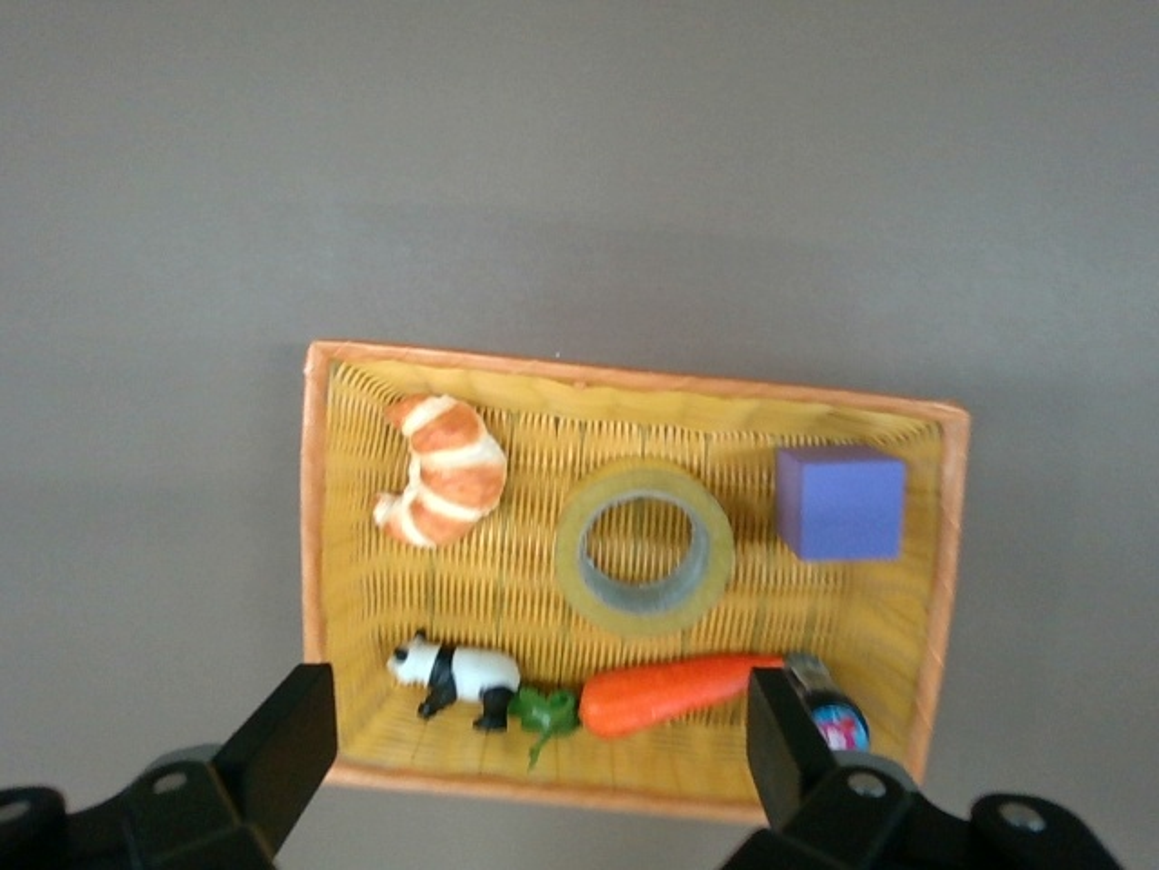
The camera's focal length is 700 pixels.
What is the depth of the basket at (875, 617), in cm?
42.9
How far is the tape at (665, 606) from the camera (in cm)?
43.7
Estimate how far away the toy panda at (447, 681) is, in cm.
48.0
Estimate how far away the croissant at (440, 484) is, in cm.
44.8
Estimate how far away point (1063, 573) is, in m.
0.494
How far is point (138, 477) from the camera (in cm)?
48.5
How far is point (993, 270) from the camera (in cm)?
46.3
